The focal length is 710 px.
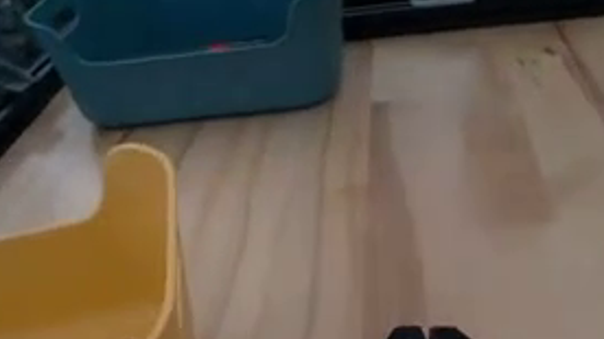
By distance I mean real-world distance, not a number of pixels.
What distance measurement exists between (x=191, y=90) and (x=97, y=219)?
187 mm

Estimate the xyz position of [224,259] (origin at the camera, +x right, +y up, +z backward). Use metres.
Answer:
(-0.037, -0.044, -0.347)

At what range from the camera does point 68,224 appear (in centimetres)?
29.6

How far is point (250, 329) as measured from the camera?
300 mm

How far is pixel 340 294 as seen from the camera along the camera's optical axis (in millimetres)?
310

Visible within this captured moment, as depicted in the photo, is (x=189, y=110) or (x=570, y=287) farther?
(x=189, y=110)

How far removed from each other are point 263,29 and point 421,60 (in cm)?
12.8

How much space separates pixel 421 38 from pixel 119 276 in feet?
1.108

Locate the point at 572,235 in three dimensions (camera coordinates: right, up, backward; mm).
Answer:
(125, -30, -318)

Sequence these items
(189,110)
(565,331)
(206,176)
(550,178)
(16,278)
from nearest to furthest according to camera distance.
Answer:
(565,331)
(16,278)
(550,178)
(206,176)
(189,110)

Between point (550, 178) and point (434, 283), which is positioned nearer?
point (434, 283)

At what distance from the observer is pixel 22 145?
0.499 metres

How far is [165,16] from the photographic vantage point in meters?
0.575

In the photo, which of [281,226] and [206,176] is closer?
[281,226]

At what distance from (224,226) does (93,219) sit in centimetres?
9.0

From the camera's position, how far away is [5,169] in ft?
1.554

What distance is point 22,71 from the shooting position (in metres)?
0.531

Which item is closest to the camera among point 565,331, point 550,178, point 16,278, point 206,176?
point 565,331

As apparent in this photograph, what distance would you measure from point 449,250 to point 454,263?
0.033 feet

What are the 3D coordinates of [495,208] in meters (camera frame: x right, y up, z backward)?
(0.096, -0.020, -0.346)

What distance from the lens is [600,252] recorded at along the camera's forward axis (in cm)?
30.4

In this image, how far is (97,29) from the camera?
1.821 feet

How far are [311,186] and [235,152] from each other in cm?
7.0
